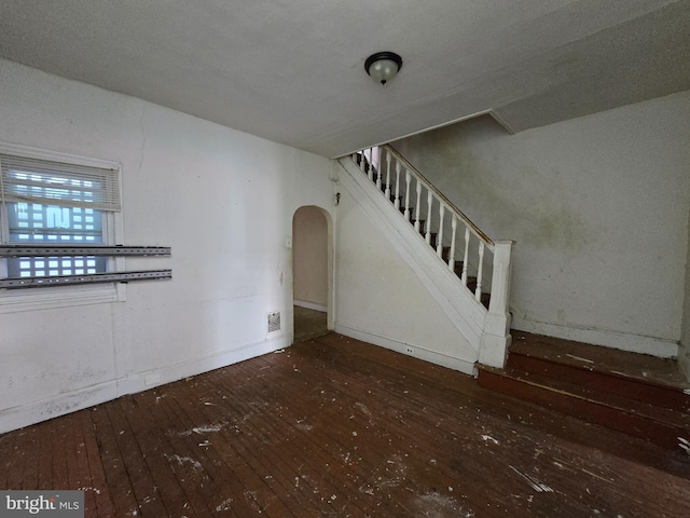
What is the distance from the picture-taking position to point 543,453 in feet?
6.46

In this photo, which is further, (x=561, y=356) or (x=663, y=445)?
(x=561, y=356)

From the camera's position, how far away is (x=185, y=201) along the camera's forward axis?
2.92 meters

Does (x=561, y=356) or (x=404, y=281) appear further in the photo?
(x=404, y=281)

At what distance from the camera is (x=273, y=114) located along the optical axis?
111 inches

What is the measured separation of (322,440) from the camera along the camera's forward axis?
2072 mm

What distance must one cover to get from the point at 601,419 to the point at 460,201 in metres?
2.93

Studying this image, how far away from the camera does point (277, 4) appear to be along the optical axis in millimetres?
1493

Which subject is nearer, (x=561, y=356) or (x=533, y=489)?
(x=533, y=489)

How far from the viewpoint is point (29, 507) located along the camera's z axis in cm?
152

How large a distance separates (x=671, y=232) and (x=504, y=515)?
322 centimetres

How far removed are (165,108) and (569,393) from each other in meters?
4.78

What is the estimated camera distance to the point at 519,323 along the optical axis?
362 cm

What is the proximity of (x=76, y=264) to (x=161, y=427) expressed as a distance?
1599 mm

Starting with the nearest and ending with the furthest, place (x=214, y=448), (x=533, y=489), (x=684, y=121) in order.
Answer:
(x=533, y=489), (x=214, y=448), (x=684, y=121)

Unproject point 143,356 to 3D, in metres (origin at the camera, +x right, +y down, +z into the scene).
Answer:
(-2.02, 0.98, 2.70)

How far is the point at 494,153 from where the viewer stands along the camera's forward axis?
3785 mm

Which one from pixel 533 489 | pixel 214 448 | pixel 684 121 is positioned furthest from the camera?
pixel 684 121

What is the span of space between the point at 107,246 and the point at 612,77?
4.66 metres

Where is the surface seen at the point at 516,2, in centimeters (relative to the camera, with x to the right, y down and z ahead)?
(95, -141, 148)

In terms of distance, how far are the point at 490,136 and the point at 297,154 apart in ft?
9.05

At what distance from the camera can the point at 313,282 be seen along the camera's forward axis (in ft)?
20.1

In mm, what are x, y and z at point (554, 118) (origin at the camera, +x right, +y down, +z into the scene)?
(2436, -1635, 3123)
